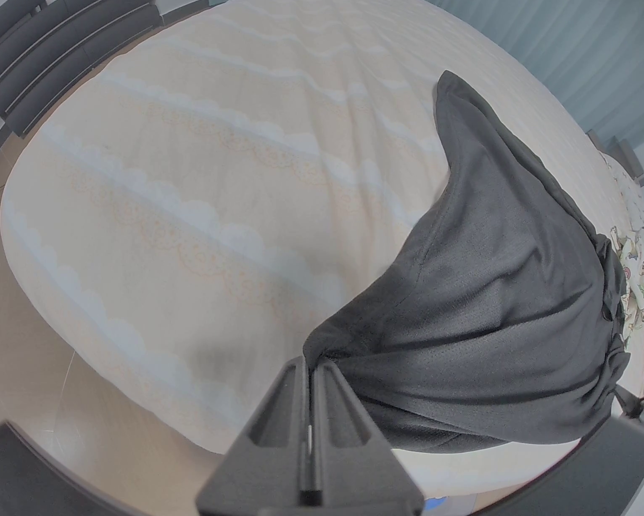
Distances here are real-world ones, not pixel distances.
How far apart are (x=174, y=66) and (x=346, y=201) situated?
21.3cm

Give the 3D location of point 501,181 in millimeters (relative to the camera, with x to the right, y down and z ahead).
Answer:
(170, -70, 166)

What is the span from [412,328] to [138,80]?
0.972ft

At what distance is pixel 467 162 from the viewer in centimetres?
15.5

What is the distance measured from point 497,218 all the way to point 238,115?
21.3 cm

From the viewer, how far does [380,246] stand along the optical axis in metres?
0.12

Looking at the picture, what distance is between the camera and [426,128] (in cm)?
16.8

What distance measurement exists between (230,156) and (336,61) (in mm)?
161

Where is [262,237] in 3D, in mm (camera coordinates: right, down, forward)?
(-32, -11, 113)

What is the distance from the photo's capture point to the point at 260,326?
0.332ft

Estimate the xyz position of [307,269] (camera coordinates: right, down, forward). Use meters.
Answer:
(-0.007, 0.006, 0.113)

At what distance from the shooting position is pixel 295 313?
106mm

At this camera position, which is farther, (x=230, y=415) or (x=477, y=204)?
(x=477, y=204)

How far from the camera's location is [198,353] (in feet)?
0.30

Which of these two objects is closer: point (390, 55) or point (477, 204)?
point (477, 204)

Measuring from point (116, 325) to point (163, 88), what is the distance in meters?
0.19

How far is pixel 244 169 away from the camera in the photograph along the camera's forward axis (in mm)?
122

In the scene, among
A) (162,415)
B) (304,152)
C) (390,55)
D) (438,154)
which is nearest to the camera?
(162,415)

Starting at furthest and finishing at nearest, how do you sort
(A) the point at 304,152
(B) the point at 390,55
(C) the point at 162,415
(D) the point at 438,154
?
(B) the point at 390,55 > (D) the point at 438,154 > (A) the point at 304,152 > (C) the point at 162,415

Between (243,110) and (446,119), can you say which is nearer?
(243,110)

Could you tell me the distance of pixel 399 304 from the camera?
0.375 feet

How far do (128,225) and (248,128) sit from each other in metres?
0.10

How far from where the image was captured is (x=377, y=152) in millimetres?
142
